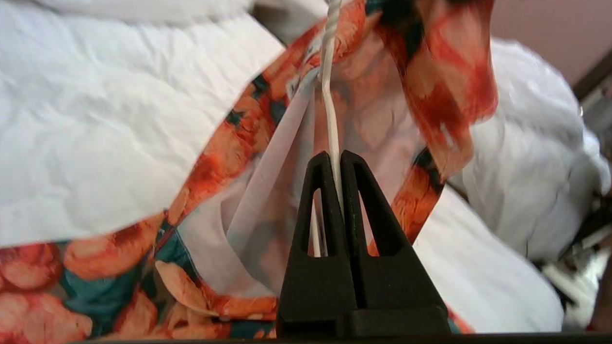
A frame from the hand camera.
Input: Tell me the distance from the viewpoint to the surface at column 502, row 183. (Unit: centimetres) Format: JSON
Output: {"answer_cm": 111.0}
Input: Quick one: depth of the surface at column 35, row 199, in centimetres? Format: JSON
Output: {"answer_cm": 35.1}
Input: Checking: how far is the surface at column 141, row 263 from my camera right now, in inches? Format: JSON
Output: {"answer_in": 12.9}
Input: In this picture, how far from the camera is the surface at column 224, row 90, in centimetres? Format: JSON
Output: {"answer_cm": 68.3}
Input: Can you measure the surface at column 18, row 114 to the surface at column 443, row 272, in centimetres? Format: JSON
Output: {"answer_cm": 68.0}
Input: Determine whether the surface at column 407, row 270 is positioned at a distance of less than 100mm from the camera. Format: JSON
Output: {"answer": true}
